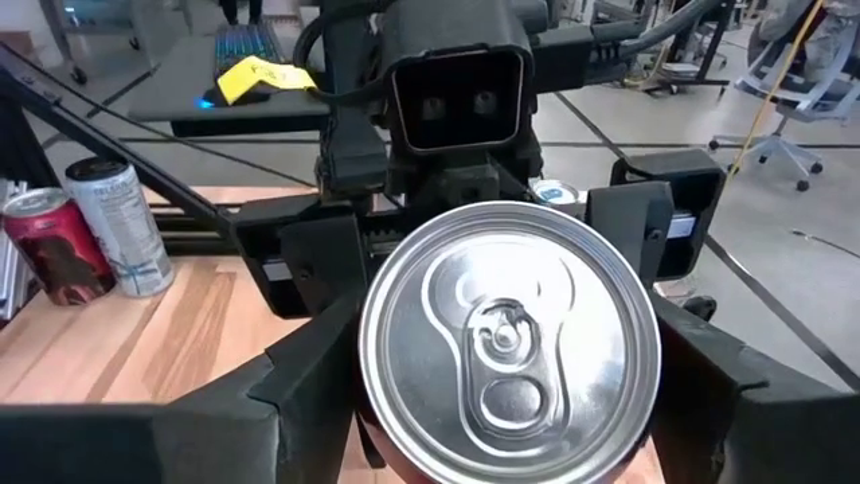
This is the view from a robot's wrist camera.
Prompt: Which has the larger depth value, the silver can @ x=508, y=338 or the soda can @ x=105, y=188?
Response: The soda can.

